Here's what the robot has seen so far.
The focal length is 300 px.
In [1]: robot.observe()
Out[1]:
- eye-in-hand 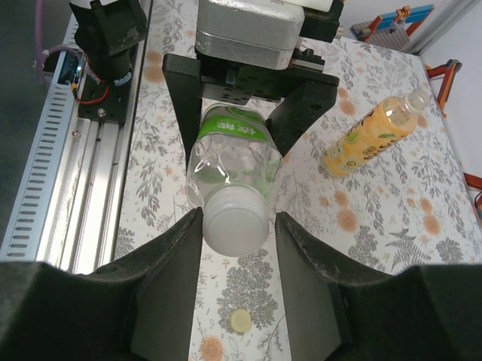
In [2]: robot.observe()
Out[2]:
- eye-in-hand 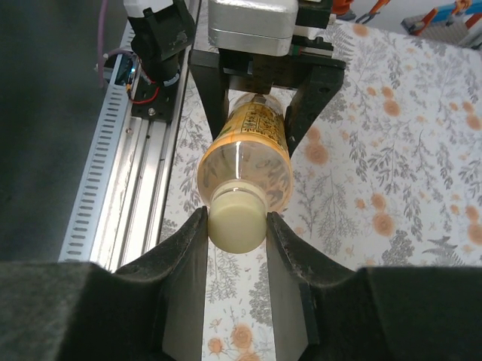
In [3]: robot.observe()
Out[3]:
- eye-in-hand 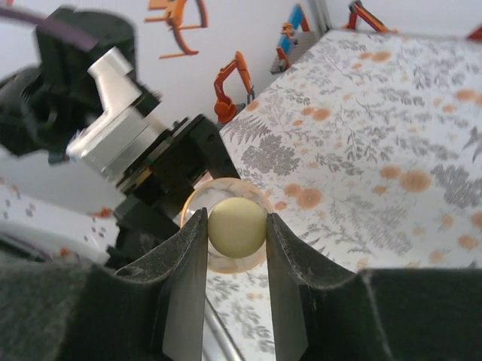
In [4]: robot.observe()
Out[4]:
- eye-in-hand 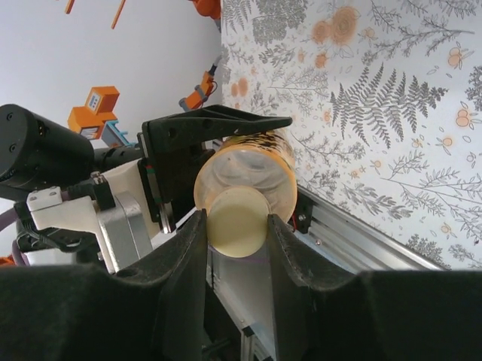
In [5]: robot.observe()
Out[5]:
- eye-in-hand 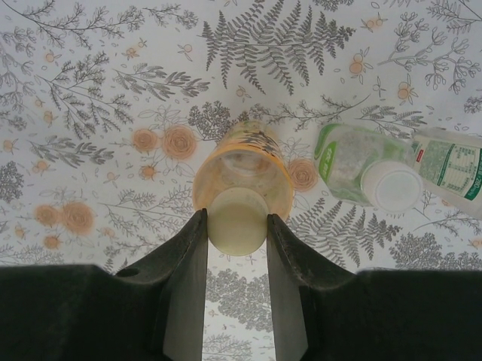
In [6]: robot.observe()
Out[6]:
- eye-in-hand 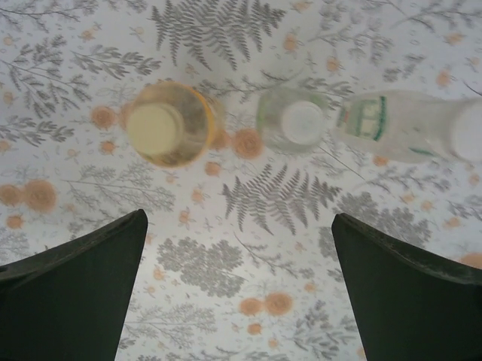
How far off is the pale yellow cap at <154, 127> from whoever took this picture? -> About 0.167 meters.
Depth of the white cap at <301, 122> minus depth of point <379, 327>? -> About 0.124 meters.
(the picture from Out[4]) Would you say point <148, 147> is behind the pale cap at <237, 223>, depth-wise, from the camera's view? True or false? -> True.
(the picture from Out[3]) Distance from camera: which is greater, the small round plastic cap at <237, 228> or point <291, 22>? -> Point <291, 22>.
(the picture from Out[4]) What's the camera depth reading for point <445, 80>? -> About 0.296 meters.
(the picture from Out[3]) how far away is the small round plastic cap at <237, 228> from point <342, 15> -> About 0.899 meters.
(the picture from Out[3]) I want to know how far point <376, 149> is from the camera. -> About 0.538 meters.
